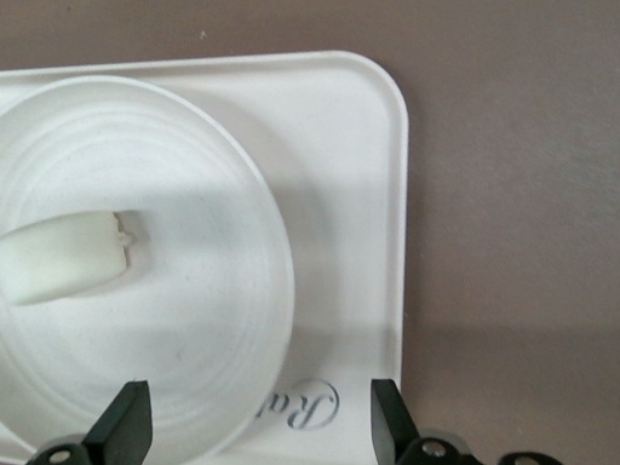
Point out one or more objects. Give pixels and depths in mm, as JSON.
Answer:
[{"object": "tray", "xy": [351, 151], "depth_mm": 220}, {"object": "bun", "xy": [68, 256], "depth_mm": 215}, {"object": "plate", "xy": [205, 298], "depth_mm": 240}]

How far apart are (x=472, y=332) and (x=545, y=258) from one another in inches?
1.83

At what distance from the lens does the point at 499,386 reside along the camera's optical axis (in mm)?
221

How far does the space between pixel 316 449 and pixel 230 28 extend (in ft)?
0.706

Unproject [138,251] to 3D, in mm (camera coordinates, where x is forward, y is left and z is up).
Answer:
(245, 91, -10)

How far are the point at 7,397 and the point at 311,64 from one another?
24.4 centimetres

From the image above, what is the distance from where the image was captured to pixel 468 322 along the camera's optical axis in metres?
0.221

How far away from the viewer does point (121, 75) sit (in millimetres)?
241

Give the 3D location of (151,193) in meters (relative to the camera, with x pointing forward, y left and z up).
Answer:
(0.241, 0.082, 0.021)

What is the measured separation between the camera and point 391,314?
0.224m

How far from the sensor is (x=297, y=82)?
0.727ft

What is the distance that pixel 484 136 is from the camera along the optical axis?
213 millimetres

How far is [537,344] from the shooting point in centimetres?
21.7

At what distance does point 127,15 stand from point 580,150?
22.9 cm

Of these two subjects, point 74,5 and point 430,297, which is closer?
point 430,297

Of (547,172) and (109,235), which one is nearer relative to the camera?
(547,172)

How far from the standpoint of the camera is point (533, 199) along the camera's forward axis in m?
0.212
